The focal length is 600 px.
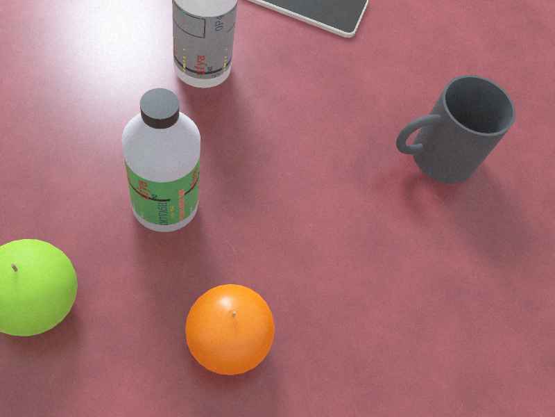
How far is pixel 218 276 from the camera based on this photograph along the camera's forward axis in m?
0.572

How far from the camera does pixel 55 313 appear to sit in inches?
19.15

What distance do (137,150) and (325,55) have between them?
1.075 ft

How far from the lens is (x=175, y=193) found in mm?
526

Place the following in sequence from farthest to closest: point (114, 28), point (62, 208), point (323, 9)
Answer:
point (323, 9), point (114, 28), point (62, 208)

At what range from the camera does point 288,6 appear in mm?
745

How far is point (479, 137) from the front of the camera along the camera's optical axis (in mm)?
584

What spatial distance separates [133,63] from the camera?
680mm

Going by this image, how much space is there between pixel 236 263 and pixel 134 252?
0.097 metres

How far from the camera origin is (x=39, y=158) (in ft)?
1.986

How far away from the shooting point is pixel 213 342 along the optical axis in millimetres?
478

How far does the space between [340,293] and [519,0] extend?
0.520 m

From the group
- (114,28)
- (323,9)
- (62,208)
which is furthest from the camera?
(323,9)

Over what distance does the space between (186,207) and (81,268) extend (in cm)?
11.3

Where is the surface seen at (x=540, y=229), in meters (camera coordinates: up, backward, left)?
(-0.022, -0.649, -0.285)

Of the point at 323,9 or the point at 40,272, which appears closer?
the point at 40,272

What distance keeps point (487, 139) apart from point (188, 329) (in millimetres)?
340

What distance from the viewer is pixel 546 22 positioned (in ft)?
2.658

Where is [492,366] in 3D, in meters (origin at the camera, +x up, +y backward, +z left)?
(-0.150, -0.567, -0.205)

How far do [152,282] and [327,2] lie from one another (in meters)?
0.426

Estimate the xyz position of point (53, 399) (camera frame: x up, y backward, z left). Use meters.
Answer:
(-0.160, -0.500, 0.187)

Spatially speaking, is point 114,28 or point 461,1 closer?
point 114,28

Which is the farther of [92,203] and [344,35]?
[344,35]
